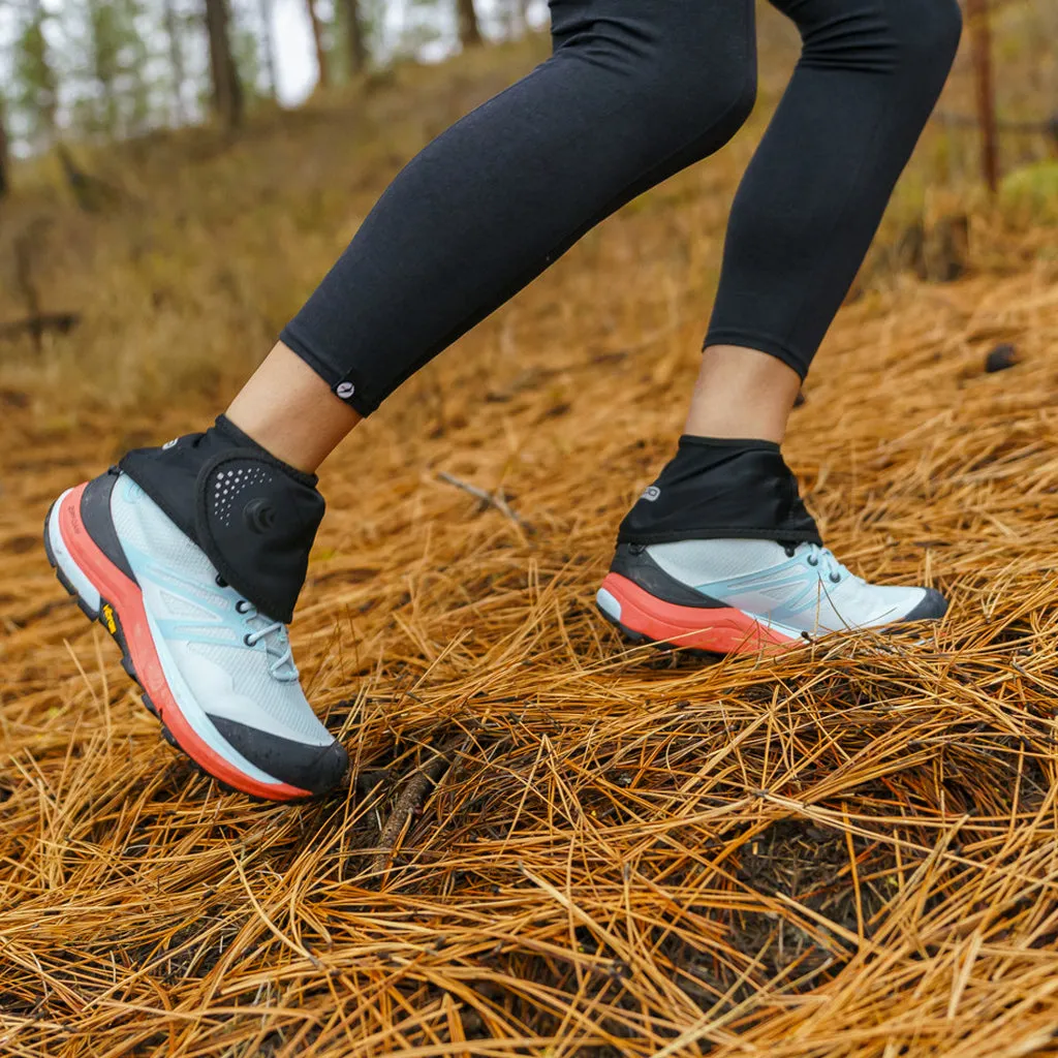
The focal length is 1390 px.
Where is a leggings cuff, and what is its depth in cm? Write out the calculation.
Position in the image: (758, 345)
Edge pixels: (709, 331), (809, 362)
Apparent size = √((809 − 709)² + (362 − 331)²) = 105 px
Real size ≈ 8.3 cm
Depth = focal length × real size ÷ apparent size = 1390 × 8.3 ÷ 105 = 109.9 cm
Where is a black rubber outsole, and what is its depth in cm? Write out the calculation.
Position in the image: (129, 667)
Edge pixels: (44, 518), (258, 803)
Apparent size = √((258 − 44)² + (803 − 518)²) = 356 px
Real size ≈ 25.7 cm
Depth = focal length × real size ÷ apparent size = 1390 × 25.7 ÷ 356 = 100.3 cm
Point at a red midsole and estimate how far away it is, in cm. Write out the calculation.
Position in the image: (148, 652)
Edge pixels: (59, 503), (273, 800)
Apparent size = √((273 − 59)² + (800 − 503)²) = 366 px
Real size ≈ 25.8 cm
Depth = focal length × real size ÷ apparent size = 1390 × 25.8 ÷ 366 = 98.0 cm
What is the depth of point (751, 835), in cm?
85.7
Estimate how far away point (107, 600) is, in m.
0.996
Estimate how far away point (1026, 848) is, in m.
0.825
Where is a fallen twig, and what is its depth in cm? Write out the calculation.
Position in the image: (410, 803)
Edge pixels: (371, 872), (460, 736)
Apparent size = √((460 − 371)² + (872 − 736)²) = 163 px
Real size ≈ 11.2 cm
Depth = focal length × real size ÷ apparent size = 1390 × 11.2 ÷ 163 = 95.5 cm
